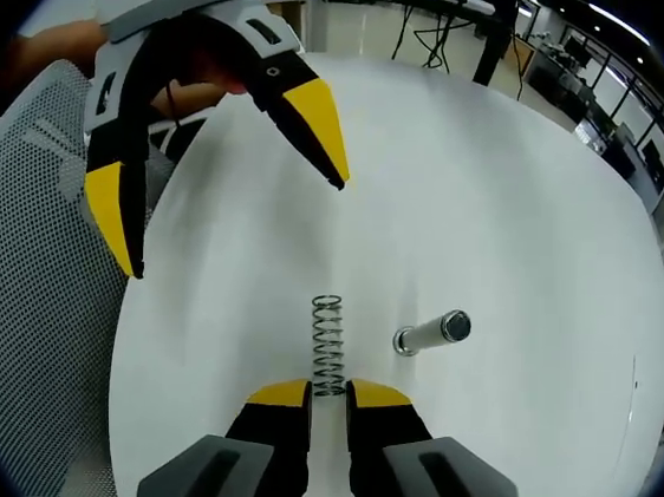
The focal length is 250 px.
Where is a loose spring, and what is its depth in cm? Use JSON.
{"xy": [327, 341], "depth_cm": 13.0}
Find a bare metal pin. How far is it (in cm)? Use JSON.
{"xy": [433, 329], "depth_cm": 8.3}
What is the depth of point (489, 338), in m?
0.128
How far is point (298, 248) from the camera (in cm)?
15.2
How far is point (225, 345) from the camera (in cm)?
13.0
